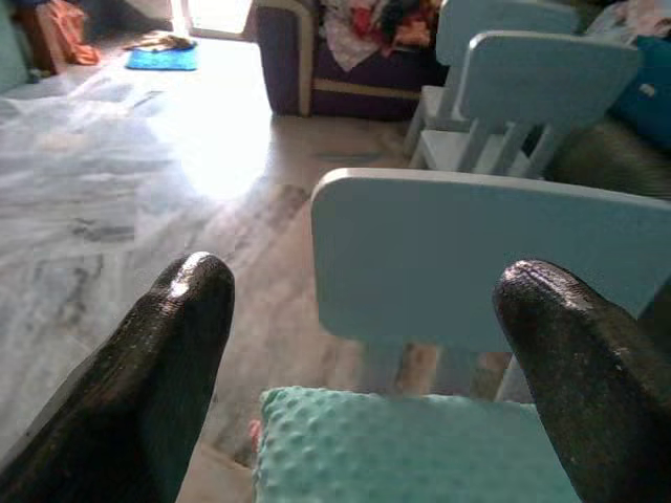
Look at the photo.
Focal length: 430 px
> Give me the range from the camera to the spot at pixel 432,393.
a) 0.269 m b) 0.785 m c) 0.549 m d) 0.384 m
c) 0.549 m
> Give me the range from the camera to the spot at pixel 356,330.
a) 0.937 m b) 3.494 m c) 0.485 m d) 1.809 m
c) 0.485 m
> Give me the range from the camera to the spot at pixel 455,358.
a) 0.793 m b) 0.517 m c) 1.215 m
b) 0.517 m
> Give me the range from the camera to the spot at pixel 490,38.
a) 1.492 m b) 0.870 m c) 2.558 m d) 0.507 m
b) 0.870 m
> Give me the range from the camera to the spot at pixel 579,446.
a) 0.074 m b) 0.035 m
a) 0.074 m
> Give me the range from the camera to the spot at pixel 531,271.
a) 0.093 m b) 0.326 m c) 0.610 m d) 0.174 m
a) 0.093 m
